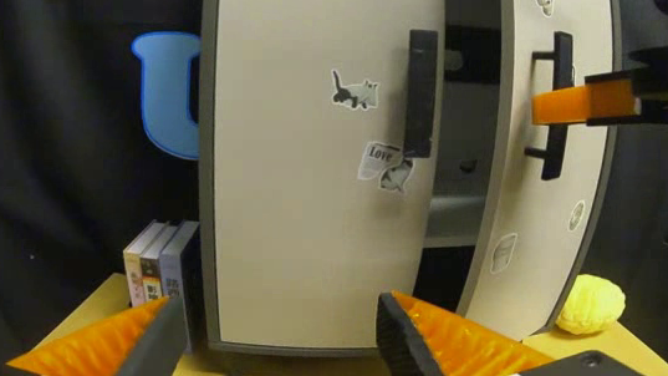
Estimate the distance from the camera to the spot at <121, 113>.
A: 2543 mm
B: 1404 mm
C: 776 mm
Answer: C
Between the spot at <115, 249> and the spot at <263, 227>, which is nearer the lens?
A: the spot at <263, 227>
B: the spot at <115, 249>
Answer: A
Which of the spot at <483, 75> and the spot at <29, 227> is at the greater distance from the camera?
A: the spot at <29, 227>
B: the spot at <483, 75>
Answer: A
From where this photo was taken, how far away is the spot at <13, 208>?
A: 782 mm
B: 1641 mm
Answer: A
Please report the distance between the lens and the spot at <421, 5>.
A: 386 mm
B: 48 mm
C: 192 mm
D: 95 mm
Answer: A
